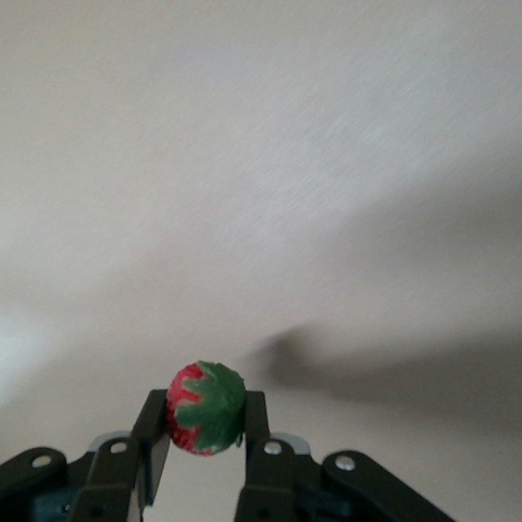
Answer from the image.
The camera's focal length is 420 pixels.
required jaw opening for the small red strawberry located at (206, 396): 2.6 centimeters
